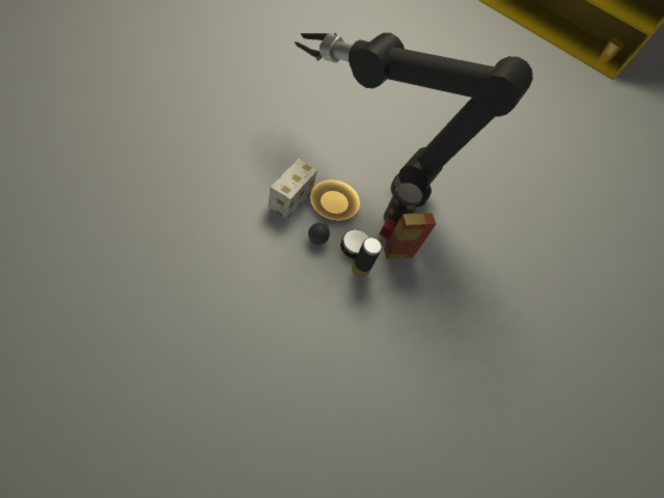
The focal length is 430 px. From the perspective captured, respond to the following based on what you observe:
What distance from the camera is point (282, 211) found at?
125.6cm

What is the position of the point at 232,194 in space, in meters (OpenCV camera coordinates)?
(-0.297, -0.163, 1.285)

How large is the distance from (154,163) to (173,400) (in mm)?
706

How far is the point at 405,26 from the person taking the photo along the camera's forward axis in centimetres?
194.5

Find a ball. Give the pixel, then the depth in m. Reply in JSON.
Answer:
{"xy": [319, 233], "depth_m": 1.200}

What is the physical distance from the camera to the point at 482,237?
1382 mm

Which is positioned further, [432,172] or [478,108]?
[432,172]

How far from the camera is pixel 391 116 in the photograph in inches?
63.17

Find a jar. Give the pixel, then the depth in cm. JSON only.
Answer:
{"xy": [404, 201], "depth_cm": 122.2}

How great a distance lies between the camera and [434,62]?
1024mm

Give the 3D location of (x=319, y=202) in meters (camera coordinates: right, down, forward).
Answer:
(-0.040, -0.142, 1.320)

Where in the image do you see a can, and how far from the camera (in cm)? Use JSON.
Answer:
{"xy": [366, 256], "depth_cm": 112.2}

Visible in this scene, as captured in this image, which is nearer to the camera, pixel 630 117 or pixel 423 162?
pixel 423 162

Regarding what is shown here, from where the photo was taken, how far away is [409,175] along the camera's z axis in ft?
4.268

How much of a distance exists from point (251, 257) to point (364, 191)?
17.31 inches

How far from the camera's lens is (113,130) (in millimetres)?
1326

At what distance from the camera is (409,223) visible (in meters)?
1.122

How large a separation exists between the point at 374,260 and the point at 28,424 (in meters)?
0.850

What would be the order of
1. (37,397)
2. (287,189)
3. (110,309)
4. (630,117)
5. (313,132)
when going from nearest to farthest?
(37,397) < (110,309) < (287,189) < (313,132) < (630,117)

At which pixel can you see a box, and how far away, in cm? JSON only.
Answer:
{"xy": [409, 234], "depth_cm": 116.5}

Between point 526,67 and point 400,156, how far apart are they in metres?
0.560
